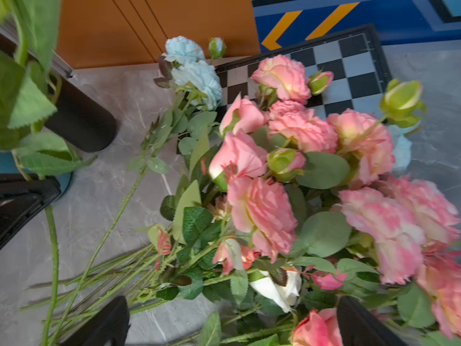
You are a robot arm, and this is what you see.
the white rose at column 281, row 289 offset from gripper (L/R) (inches; use signs: + is right)	1.9
gripper advance to level with the white rose at column 281, row 289 (inches)	3.6
